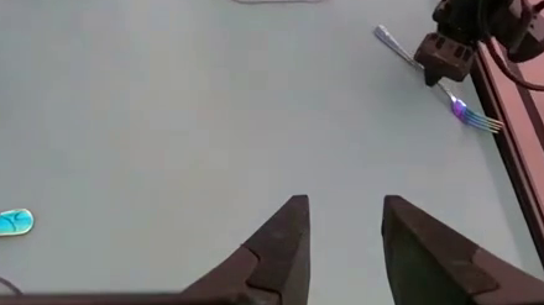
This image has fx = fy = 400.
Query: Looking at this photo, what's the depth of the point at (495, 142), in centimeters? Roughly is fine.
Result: 51 cm
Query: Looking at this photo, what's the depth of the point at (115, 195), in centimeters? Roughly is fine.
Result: 37 cm
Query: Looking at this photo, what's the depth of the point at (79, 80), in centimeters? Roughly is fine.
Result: 40 cm
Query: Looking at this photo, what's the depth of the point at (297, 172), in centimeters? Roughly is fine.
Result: 42 cm
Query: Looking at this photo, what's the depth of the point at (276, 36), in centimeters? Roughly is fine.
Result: 48 cm
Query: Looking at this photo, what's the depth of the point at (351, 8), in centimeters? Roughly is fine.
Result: 53 cm
